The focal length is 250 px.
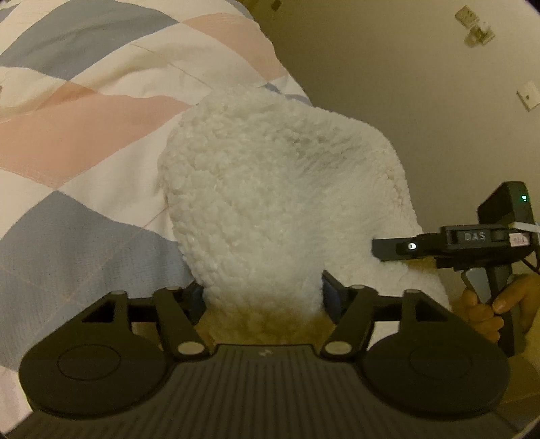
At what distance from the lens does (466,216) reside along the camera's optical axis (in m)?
0.780

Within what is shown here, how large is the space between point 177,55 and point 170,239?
197mm

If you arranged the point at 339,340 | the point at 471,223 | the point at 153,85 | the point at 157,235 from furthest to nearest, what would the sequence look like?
the point at 471,223 > the point at 153,85 > the point at 157,235 > the point at 339,340

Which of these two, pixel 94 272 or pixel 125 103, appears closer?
pixel 94 272

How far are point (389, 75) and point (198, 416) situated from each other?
4.017ft

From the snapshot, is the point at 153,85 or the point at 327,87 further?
the point at 327,87

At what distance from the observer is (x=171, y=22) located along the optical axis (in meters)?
0.209

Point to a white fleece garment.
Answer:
(284, 203)

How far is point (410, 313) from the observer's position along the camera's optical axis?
0.072 meters

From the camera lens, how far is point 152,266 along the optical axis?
0.150 m

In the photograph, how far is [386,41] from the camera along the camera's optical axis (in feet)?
2.750

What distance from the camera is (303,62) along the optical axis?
1250 millimetres

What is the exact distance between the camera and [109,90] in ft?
0.588

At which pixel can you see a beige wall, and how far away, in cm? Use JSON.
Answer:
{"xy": [388, 68], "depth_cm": 88.4}

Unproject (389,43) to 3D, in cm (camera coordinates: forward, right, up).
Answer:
(83.1, 55.6, 77.4)

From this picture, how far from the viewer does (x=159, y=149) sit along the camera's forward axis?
0.599 ft

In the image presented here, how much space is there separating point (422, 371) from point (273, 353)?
0.137ft

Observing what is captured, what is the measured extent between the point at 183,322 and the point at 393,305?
0.256 feet

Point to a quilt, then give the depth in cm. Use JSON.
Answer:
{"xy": [84, 101], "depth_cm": 16.3}

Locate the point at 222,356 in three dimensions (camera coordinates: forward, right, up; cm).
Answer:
(6.1, -1.2, -3.9)
